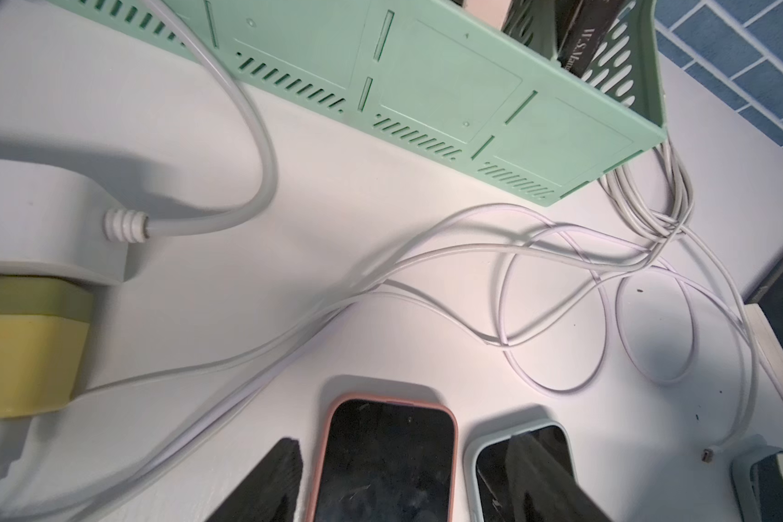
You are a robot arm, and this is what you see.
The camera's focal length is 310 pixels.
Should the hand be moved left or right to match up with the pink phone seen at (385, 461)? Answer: Left, as far as I can tell.
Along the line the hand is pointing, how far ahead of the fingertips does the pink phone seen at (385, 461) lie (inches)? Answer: Estimated 1.3 inches.
